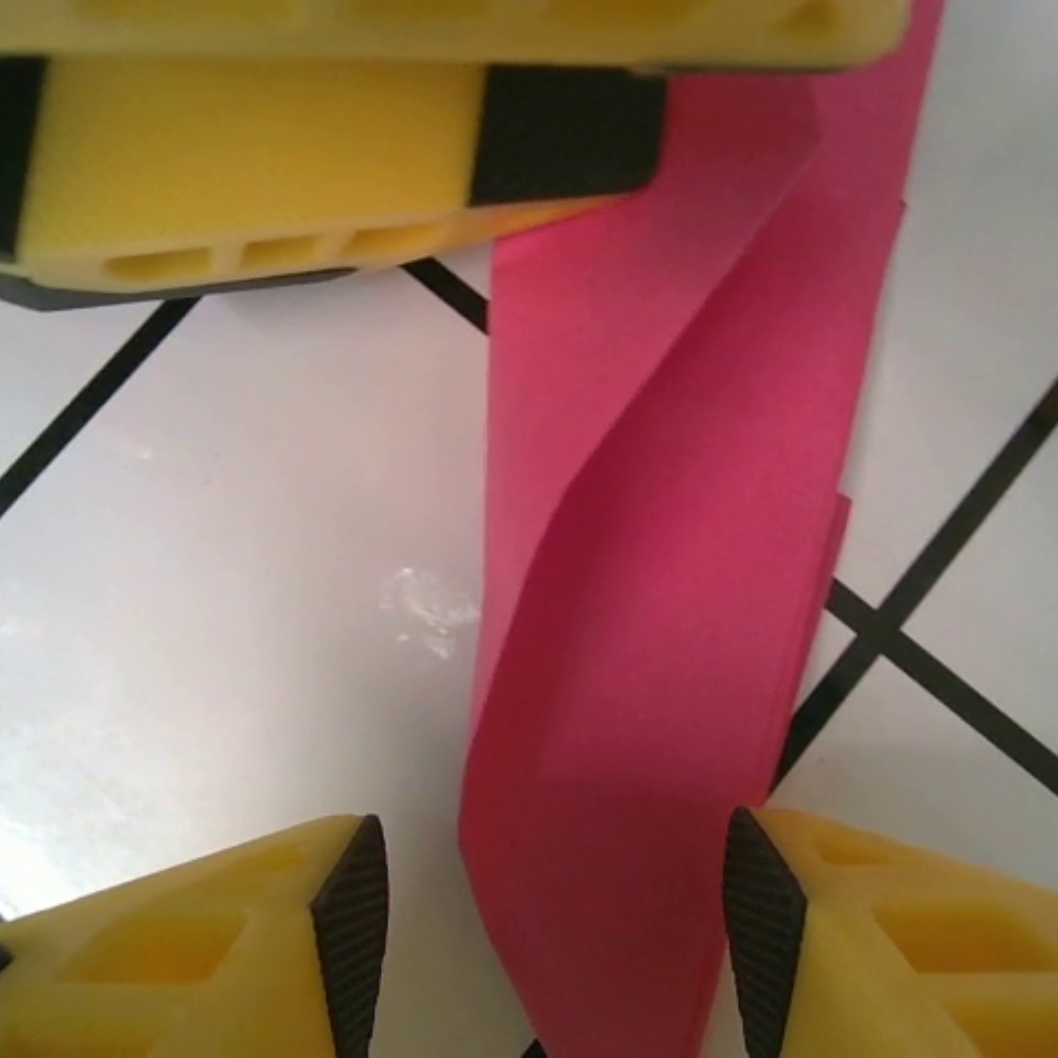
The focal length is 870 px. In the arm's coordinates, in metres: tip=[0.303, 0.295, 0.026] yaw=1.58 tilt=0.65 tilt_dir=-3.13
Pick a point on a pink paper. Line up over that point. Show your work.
Pink paper: at (726, 468)
Going straight down, the gripper lands at: (556, 839)
Error right in the picture ≈ 0.022 m
Error up in the picture ≈ 0.046 m
Picture right, in the arm's axes = (cos(yaw), sin(yaw)) = (cos(1.58), sin(1.58)) = (-0.009, 1.000)
Picture up, in the arm's axes = (-sin(yaw), cos(yaw)) = (-1.000, -0.009)
Move = error right × picture right + error up × picture up = 0.022 × (-0.009, 1.000) + 0.046 × (-1.000, -0.009) = (-0.046, 0.022) m
Goal = tip + move = (0.303, 0.295) + (-0.046, 0.022) = (0.257, 0.317) m
Length of the move = √((-0.046)² + 0.022²) = 0.051 m
Lined up before the move (within 0.02 m)? 0.051 ≥ 0.02, so no
